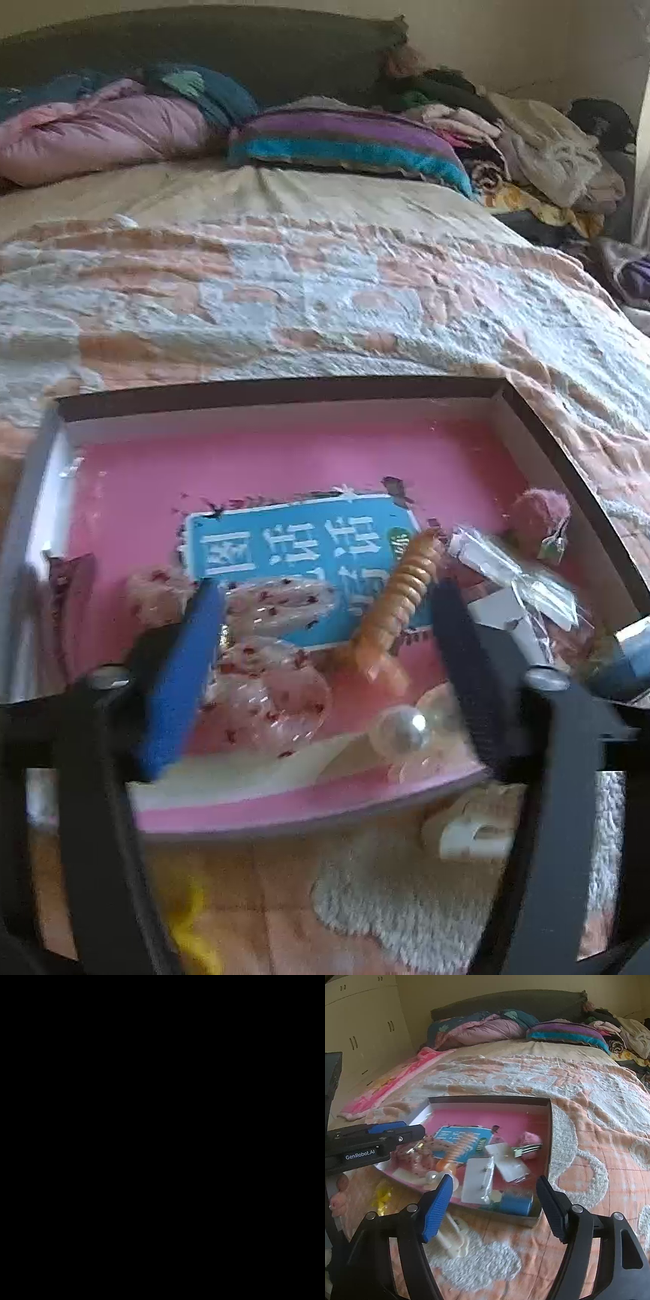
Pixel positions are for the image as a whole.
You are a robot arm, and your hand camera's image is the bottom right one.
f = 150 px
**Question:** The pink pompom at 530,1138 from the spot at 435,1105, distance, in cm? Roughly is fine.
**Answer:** Roughly 27 centimeters

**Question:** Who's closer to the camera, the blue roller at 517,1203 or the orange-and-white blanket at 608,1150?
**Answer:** The blue roller

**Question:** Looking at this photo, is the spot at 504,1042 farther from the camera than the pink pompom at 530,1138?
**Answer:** Yes

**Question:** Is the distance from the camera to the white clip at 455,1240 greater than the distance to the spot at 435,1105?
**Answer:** No

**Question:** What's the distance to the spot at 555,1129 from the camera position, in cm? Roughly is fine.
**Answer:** Roughly 26 centimeters

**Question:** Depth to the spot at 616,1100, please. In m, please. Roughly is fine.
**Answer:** Roughly 0.30 meters

